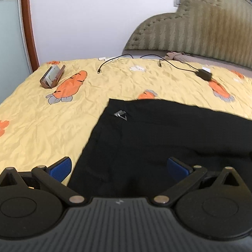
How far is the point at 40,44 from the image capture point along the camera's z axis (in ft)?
2.820

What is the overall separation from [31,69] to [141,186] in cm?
123.6

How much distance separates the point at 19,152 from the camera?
0.245 m

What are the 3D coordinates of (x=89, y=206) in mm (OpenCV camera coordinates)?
(-15, 36, 55)

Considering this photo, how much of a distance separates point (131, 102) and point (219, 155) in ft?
0.849

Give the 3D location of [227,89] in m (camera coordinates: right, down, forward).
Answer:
(0.443, -0.157, 0.502)

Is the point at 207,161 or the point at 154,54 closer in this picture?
the point at 207,161

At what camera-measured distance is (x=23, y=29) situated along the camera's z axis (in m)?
0.697

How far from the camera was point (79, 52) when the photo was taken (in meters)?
0.974

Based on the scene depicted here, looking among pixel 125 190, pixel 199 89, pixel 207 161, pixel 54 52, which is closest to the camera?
pixel 125 190

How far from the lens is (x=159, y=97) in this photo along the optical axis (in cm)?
41.8

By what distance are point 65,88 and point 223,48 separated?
132.8cm

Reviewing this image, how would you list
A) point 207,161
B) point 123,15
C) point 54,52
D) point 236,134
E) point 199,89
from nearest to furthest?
1. point 207,161
2. point 236,134
3. point 199,89
4. point 123,15
5. point 54,52

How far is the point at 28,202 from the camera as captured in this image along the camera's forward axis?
1.98 inches

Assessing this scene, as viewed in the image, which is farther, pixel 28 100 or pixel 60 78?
pixel 60 78

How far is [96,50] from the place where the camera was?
0.979 m

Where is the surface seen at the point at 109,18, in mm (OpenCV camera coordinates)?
(-109, -763, 822)

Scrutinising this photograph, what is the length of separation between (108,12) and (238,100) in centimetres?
96.4

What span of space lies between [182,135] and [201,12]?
3.632 feet

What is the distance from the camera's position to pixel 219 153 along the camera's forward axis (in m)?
0.261

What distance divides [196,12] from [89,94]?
3.482 feet

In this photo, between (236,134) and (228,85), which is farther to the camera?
(228,85)

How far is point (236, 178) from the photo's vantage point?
0.069 meters
